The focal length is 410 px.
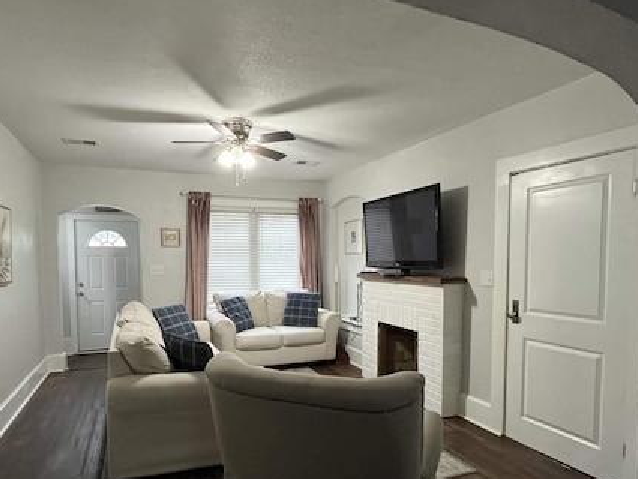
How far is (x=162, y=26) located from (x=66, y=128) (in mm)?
2011

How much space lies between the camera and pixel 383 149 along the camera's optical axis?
175 inches

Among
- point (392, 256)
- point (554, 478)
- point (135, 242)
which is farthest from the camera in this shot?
point (135, 242)

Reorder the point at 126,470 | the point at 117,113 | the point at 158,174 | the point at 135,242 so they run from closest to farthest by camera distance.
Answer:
1. the point at 126,470
2. the point at 117,113
3. the point at 158,174
4. the point at 135,242

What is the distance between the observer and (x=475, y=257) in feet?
11.5

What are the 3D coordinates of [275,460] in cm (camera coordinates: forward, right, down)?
(134, -15, 76)

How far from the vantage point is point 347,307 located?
5.59 meters

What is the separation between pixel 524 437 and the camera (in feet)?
9.83

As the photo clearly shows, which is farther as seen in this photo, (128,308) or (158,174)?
(158,174)

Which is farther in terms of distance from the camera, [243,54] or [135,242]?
[135,242]

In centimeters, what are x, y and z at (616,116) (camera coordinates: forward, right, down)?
(262, 168, -68)

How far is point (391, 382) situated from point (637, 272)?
1987mm

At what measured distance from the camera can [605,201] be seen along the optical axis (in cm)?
266

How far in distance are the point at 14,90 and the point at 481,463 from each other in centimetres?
395

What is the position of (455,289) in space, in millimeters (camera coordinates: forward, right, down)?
(3573, 1131, 438)

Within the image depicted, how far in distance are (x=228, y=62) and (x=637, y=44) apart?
5.96 ft

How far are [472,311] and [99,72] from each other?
3.18m

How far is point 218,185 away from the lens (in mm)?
5527

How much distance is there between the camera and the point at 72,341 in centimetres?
574

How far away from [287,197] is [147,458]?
4.20 metres

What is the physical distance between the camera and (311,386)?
1.26 meters

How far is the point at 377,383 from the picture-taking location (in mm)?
1243
